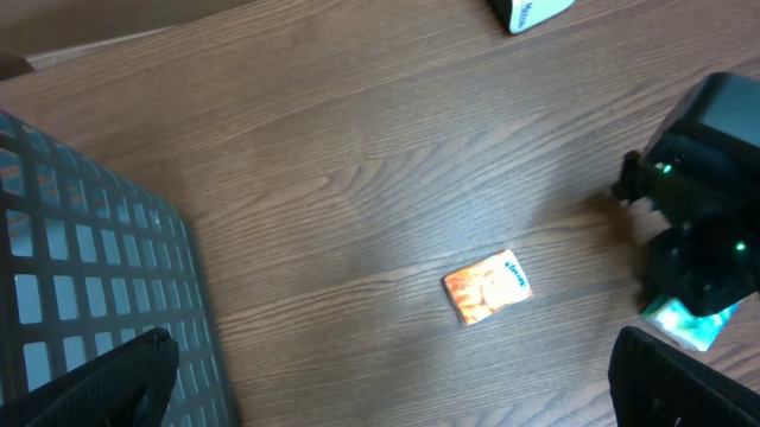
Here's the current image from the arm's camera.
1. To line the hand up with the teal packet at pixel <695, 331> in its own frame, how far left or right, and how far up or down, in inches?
right: 11 in / down: 7 in
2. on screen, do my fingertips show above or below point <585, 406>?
above
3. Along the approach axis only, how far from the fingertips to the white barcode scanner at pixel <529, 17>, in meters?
0.41 m
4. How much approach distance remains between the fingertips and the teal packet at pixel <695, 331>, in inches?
8 in
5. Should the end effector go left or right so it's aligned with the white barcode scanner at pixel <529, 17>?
right
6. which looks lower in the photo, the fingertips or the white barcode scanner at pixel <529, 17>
the fingertips
